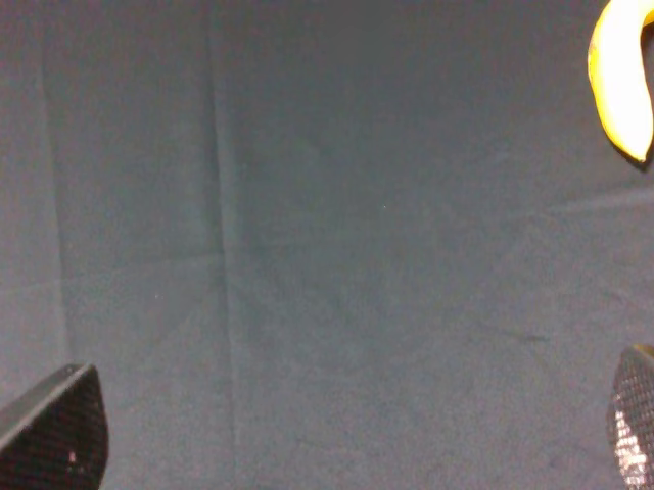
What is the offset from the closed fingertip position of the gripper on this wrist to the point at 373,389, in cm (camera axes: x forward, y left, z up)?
(22.8, -2.0, -5.0)

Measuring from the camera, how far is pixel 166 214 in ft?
1.342

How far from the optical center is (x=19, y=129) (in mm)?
444

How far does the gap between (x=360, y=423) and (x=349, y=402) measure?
0.013m

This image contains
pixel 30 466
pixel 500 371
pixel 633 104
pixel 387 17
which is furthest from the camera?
pixel 387 17

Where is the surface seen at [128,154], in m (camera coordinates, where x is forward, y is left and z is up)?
(0.434, 0.142, 0.066)

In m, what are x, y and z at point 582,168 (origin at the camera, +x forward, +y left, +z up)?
(0.433, -0.173, 0.055)

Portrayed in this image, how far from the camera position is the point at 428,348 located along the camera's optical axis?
1.197ft

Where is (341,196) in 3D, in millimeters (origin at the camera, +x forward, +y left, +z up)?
(419, -6, 35)

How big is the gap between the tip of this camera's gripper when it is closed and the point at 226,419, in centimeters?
23.6

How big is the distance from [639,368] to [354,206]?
1.017 ft

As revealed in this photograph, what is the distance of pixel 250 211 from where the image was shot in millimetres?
412

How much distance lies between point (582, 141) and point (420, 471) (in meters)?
0.261

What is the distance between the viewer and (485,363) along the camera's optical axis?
1.183 feet

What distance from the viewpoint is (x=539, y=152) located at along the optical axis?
440 millimetres

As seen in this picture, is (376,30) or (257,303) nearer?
(257,303)

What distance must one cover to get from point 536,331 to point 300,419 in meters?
0.149

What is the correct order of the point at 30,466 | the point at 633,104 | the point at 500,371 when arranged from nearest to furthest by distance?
the point at 30,466, the point at 500,371, the point at 633,104

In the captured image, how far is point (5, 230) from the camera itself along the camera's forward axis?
40.2cm

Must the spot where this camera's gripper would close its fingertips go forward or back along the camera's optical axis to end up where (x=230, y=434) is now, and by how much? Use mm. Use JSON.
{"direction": "forward", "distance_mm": 215}

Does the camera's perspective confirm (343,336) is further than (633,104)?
No

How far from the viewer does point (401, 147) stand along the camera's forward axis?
1.449 ft

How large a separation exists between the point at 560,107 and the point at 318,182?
0.626 ft

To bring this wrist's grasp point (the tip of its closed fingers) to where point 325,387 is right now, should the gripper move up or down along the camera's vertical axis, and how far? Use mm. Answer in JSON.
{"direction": "down", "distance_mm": 49}

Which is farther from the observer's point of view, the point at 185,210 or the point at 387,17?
the point at 387,17

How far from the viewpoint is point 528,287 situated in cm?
38.6

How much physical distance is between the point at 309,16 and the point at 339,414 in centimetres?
32.6
